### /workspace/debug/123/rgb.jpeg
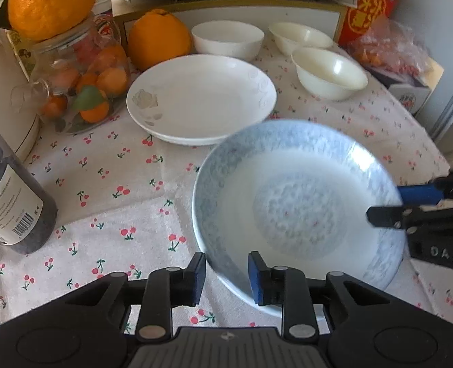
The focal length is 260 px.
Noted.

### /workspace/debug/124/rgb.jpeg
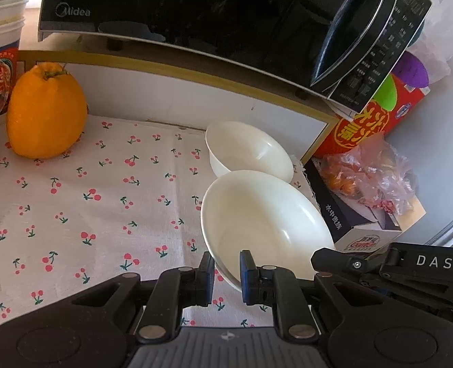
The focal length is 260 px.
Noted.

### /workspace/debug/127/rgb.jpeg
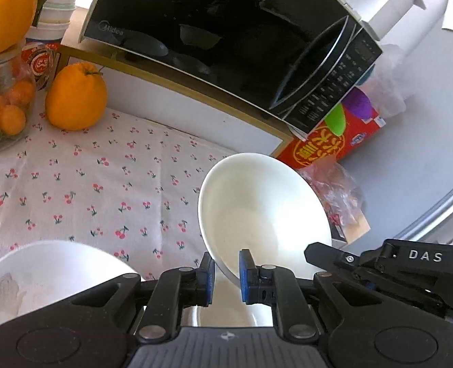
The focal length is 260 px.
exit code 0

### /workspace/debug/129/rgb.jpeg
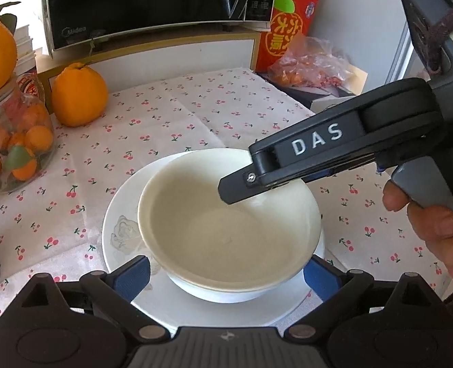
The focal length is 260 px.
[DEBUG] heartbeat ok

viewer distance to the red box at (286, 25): 26.5 inches
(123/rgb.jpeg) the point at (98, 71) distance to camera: 10.2 inches
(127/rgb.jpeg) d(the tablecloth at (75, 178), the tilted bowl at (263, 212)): 9.1 inches
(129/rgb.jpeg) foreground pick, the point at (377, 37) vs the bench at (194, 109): the bench at (194, 109)
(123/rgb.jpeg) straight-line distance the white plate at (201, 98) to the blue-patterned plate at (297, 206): 7.5 inches
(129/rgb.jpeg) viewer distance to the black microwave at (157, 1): 13.4 inches
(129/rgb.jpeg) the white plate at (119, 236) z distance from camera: 7.3 inches
